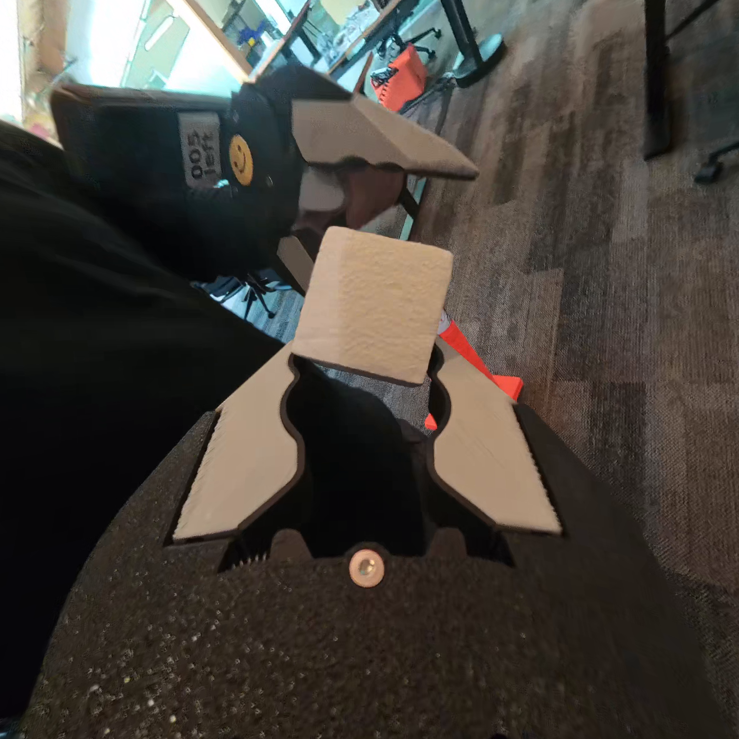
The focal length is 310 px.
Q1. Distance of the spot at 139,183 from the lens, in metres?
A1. Approximately 0.162 metres.

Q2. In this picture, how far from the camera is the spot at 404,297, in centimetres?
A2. Approximately 10.9 centimetres.

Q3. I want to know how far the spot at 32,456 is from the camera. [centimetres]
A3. Approximately 16.4 centimetres.

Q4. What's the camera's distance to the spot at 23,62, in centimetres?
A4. Approximately 432.5 centimetres.

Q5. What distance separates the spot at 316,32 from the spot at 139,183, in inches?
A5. Approximately 157.0 inches.

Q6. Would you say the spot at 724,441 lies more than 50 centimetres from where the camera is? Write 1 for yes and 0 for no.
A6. 1

